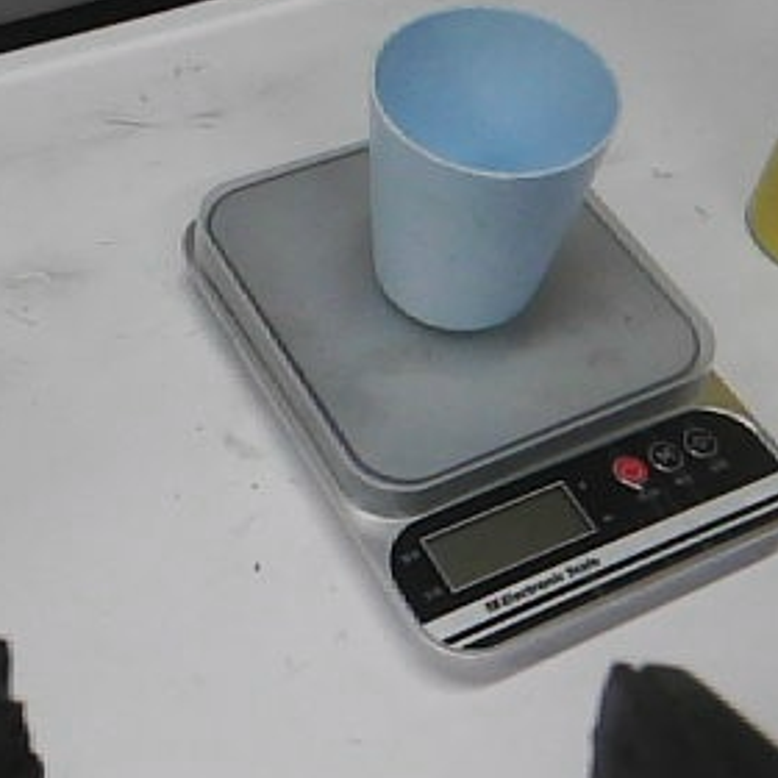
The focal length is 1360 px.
How long is the cup in actual size? -> roughly 9.8 centimetres
What's the distance from my viewpoint to the cup? -> roughly 44.3 centimetres
How broad is the cup? -> roughly 6.8 centimetres
